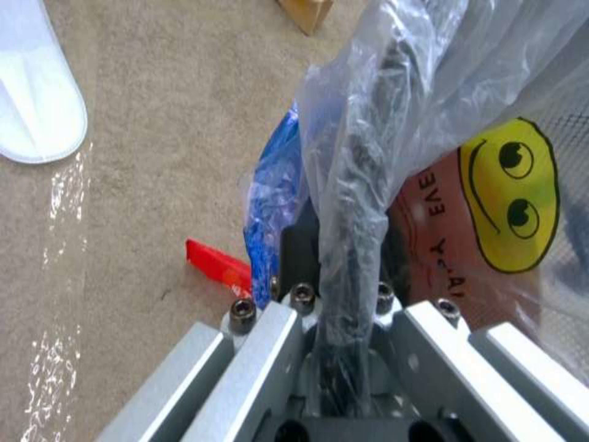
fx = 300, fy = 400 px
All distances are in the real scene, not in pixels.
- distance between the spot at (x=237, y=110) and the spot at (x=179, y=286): 28 cm.
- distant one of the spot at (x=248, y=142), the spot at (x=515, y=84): The spot at (x=248, y=142).
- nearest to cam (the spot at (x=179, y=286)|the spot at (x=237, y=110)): The spot at (x=179, y=286).
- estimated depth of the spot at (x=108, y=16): 51 cm.
